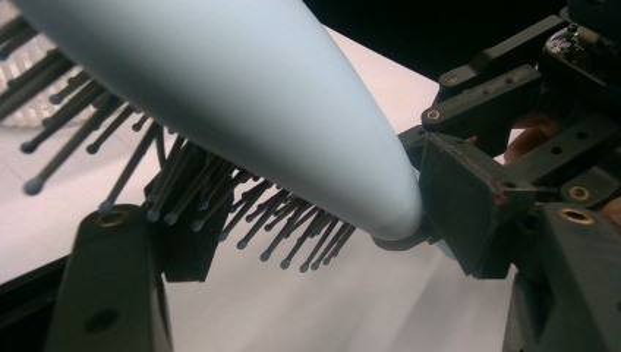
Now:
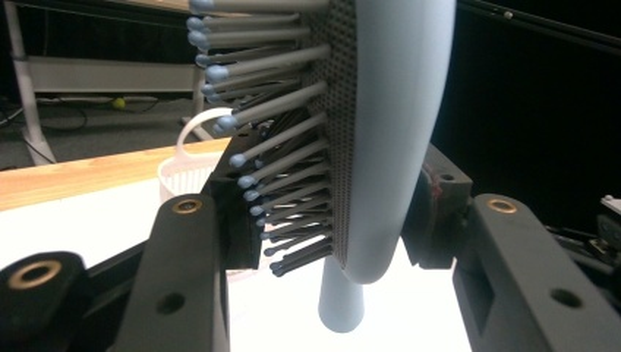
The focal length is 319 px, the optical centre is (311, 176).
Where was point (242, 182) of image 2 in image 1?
moved
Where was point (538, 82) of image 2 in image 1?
out of view
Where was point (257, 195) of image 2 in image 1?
moved
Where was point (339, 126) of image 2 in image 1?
moved
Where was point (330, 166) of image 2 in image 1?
moved
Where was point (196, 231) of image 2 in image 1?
on the gripper
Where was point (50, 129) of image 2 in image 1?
out of view
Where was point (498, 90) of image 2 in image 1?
out of view
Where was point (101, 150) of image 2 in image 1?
out of view
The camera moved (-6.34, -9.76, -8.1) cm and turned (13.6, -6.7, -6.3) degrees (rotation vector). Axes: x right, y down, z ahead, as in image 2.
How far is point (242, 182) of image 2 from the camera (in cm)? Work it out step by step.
Match in image 1: it moved, so can't triangulate
Depth by eye ≈ 8.1 cm
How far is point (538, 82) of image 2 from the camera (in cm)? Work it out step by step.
Match in image 1: out of view, so can't triangulate
Depth by eye ≈ 97.5 cm
